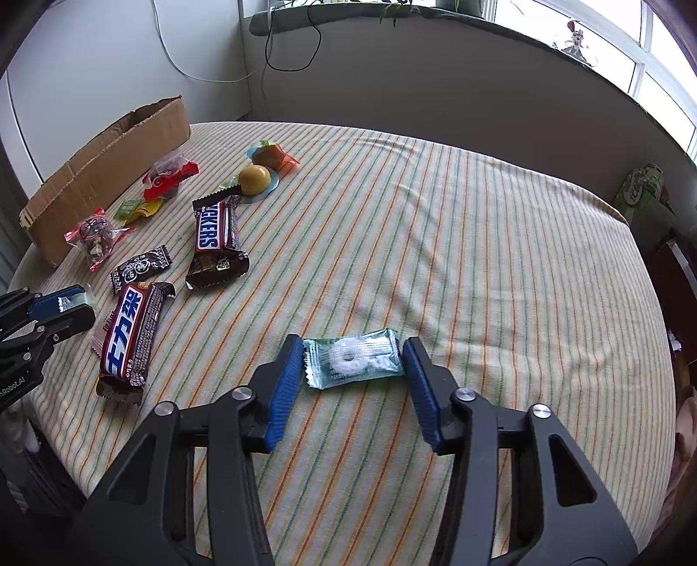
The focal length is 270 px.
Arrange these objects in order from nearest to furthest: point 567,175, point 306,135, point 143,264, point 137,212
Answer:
point 143,264 < point 137,212 < point 306,135 < point 567,175

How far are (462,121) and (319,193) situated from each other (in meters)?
0.526

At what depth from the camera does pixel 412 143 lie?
250mm

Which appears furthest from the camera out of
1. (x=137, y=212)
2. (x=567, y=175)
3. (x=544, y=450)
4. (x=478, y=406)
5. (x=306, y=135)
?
(x=567, y=175)

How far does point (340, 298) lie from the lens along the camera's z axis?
14.3cm

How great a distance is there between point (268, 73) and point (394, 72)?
34.1cm

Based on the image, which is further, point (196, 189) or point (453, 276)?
point (196, 189)

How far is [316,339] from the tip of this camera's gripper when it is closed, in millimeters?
19

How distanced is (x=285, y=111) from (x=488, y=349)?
2.490ft

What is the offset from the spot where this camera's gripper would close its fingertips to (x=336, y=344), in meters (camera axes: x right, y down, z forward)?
(-0.007, -0.004, -0.007)

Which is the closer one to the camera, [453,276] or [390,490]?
[390,490]

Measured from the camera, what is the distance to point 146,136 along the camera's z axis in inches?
8.37

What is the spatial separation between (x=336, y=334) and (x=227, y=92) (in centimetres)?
74.6

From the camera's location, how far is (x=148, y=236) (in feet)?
0.570

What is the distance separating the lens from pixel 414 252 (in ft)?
0.532

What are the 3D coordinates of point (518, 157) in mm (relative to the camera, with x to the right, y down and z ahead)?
(421, -294, 527)

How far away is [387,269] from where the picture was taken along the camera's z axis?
0.155 meters

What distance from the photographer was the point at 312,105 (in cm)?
60.6

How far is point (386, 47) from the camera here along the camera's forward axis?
0.438 meters

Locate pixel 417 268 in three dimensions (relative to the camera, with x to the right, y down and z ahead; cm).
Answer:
(4.0, -0.4, 15.5)

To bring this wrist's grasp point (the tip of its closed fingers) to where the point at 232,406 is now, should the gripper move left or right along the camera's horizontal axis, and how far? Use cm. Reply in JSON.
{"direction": "left", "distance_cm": 3.7}

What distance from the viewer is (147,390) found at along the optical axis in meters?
0.103

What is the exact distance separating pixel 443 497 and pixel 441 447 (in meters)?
0.050

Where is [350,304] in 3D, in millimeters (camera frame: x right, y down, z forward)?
(0, 16, 140)

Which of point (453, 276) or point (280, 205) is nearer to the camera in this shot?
point (453, 276)

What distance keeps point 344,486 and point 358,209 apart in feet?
0.549

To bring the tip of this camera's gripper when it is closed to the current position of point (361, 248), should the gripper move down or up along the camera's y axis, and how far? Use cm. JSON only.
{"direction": "up", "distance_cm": 5.3}
